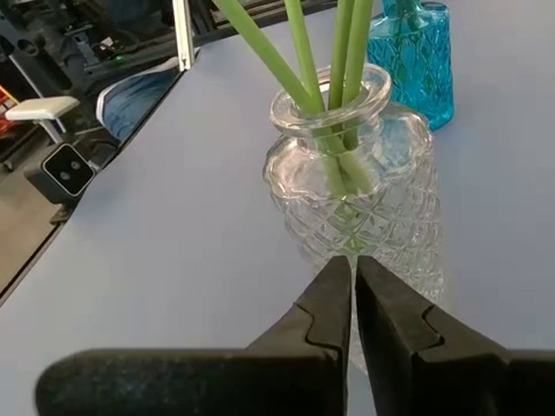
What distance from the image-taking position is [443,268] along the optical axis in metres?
0.189

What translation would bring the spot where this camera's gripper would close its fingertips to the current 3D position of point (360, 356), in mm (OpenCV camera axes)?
(16, 51, 65)

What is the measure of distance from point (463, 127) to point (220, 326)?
0.714 feet

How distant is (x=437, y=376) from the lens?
4.8cm

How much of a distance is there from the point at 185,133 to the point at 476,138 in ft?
0.950

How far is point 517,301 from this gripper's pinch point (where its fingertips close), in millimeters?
108

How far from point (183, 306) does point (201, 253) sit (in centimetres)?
4.1

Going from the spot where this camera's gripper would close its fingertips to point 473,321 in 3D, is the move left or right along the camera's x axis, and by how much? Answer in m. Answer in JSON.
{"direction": "right", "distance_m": 0.068}

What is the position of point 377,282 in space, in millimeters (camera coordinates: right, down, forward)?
(23, 17, 83)

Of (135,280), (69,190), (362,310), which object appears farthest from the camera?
(69,190)

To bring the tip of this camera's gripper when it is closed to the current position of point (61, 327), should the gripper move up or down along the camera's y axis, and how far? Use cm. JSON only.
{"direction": "down", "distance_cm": 5.9}

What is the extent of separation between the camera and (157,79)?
57.3cm

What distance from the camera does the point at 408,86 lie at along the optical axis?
27.0 centimetres

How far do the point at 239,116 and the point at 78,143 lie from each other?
17.7cm

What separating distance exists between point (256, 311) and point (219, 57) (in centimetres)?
45.4

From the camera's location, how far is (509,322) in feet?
0.513

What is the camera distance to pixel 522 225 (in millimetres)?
189

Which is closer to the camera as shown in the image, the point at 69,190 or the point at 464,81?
the point at 464,81

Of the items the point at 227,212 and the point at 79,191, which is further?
the point at 79,191

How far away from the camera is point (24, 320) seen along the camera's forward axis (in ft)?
0.901

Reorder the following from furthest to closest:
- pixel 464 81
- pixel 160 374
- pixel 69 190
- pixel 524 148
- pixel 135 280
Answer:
pixel 69 190, pixel 464 81, pixel 135 280, pixel 524 148, pixel 160 374

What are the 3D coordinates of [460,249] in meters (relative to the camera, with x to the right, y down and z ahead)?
(0.099, 0.022, 0.192)

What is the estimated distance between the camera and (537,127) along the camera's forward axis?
0.237 m

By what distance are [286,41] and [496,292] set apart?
45.8cm

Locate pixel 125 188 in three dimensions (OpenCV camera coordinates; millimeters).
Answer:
(-140, -18, 365)

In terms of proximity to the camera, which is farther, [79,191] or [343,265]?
[79,191]

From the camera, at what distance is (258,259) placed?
0.790ft
